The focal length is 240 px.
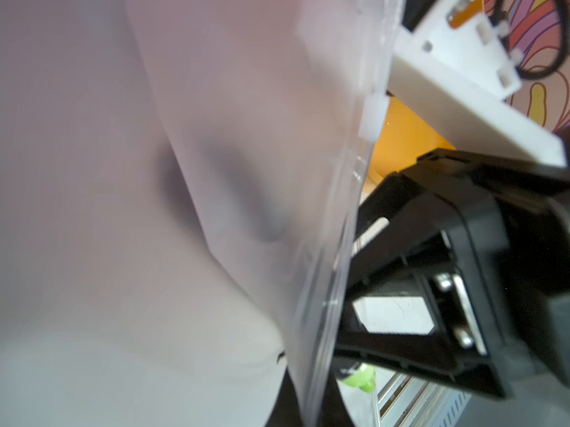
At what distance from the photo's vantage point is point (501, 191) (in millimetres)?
73

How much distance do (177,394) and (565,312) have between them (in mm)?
205

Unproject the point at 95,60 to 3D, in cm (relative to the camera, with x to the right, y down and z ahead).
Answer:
(-12.3, -9.4, 16.7)

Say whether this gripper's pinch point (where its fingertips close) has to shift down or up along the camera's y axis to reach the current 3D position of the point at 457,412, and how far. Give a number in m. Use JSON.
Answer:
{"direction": "down", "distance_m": 0.214}

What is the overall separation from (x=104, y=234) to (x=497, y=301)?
20.2 centimetres

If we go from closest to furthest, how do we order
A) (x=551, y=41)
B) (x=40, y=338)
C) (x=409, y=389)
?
(x=40, y=338), (x=409, y=389), (x=551, y=41)

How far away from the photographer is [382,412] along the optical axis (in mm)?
260

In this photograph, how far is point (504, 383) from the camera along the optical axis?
0.080 m

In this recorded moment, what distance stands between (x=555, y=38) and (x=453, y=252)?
655 millimetres

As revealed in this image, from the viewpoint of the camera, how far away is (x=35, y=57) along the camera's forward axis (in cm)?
15.4

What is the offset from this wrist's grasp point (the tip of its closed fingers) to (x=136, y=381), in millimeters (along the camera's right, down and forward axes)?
(-102, 51, 67)

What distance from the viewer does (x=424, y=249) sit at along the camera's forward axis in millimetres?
83

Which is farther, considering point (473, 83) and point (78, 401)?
point (78, 401)

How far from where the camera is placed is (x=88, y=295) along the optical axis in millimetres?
156

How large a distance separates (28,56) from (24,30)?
0.048ft

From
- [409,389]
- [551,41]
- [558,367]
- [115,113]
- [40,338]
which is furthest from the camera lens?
[551,41]

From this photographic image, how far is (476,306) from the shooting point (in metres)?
0.075

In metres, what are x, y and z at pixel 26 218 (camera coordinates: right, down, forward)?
(-0.146, 0.002, 0.149)

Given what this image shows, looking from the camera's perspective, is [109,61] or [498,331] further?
[109,61]

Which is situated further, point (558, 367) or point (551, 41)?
point (551, 41)

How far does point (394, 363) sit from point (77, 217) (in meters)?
0.192

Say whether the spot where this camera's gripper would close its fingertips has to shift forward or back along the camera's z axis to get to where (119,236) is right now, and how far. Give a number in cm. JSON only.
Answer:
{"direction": "forward", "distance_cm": 6.6}

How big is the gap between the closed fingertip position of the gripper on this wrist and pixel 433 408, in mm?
333

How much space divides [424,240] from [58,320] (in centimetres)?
19.8

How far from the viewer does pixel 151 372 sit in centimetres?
16.5

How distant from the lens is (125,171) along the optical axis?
0.551 feet

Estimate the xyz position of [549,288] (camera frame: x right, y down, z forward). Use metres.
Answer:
(0.074, 0.020, 0.061)
